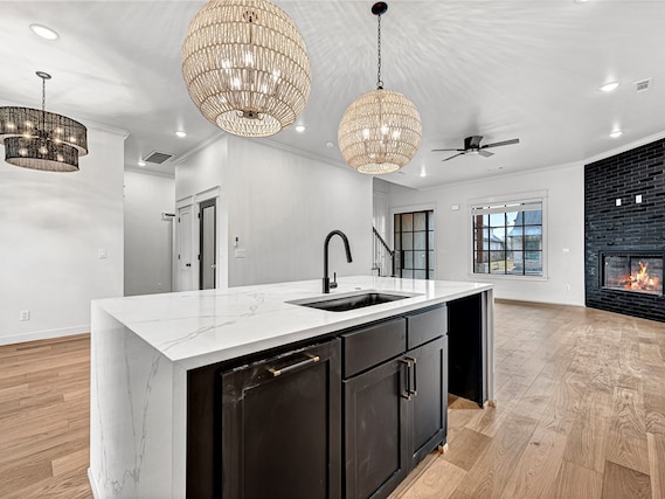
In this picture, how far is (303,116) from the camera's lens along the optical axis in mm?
4163

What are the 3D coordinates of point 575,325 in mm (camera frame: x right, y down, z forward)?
(3686, 1157, 5058)

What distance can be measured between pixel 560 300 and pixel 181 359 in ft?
26.3

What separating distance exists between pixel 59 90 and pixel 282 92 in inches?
138

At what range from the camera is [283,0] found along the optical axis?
2223 mm

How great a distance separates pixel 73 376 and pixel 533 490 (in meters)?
3.52

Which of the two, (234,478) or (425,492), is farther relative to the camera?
(425,492)

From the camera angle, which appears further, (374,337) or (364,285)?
(364,285)

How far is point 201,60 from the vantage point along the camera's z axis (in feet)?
4.33

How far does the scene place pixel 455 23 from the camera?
251 centimetres

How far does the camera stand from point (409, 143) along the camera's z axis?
2126 millimetres

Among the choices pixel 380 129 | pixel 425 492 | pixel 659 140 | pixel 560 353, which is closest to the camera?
pixel 425 492

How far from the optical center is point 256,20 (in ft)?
4.25

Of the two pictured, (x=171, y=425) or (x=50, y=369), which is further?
(x=50, y=369)

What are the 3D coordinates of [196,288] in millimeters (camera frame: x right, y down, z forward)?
(-2324, 659, 5387)

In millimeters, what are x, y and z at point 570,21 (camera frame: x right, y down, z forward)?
(1819, -1746, 2544)

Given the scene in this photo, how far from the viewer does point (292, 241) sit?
542cm

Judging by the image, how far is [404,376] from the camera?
151 cm

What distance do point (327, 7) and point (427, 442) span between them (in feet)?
9.41

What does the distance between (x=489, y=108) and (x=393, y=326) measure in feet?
12.3

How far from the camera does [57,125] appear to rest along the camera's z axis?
2.93 m

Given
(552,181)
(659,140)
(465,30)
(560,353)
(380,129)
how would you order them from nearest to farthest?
(380,129) → (465,30) → (560,353) → (659,140) → (552,181)

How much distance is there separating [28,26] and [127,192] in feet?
14.5
